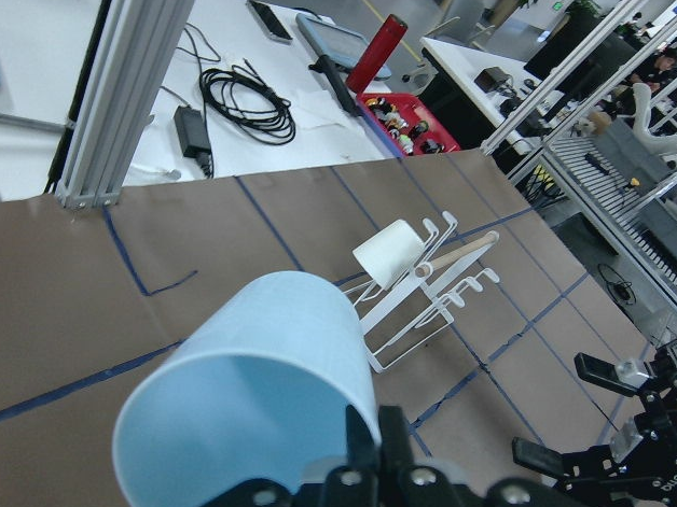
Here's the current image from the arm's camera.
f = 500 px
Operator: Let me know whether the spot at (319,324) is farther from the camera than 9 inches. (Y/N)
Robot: N
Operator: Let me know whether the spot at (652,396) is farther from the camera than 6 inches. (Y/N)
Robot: Y
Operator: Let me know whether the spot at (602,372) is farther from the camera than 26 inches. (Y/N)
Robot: N
